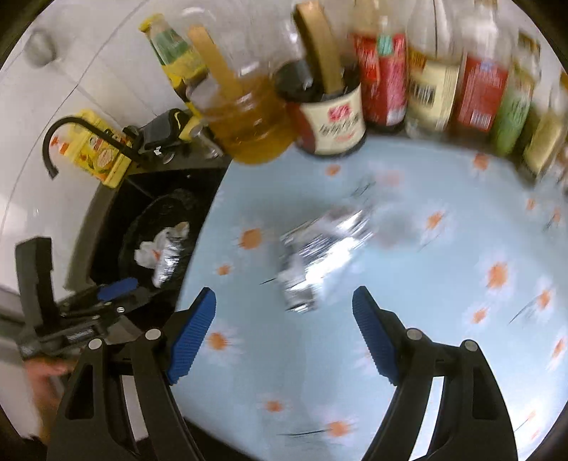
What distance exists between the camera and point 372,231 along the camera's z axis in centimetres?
22.3

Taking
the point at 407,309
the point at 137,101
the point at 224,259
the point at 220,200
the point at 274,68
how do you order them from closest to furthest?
the point at 407,309
the point at 274,68
the point at 224,259
the point at 220,200
the point at 137,101

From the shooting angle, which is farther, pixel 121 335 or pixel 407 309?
pixel 121 335

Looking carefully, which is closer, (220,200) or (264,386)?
(264,386)

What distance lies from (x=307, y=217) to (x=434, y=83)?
219 mm

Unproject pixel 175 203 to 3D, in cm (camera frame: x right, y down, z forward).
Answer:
(-24.8, -6.3, 46.1)

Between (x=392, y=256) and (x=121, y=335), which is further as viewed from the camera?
(x=121, y=335)

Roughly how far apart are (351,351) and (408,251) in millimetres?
117

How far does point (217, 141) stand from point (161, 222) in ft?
1.127

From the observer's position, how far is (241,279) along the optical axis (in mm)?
253

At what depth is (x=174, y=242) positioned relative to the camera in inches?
14.63

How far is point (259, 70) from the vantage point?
0.659 feet

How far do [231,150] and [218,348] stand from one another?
26.6 centimetres

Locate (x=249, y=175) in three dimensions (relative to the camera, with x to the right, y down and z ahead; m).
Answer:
(-0.050, -0.080, 0.310)

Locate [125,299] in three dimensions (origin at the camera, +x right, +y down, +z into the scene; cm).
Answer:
(-15.1, 6.5, 16.2)

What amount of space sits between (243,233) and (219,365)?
0.170 metres

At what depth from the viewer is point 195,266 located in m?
0.281

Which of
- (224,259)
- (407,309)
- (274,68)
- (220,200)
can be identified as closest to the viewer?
(407,309)

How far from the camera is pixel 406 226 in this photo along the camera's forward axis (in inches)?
8.34

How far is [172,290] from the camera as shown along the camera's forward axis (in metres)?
0.369

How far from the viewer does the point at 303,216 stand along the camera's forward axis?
0.843 feet

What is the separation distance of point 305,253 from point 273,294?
0.079 m

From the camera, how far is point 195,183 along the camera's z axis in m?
0.416
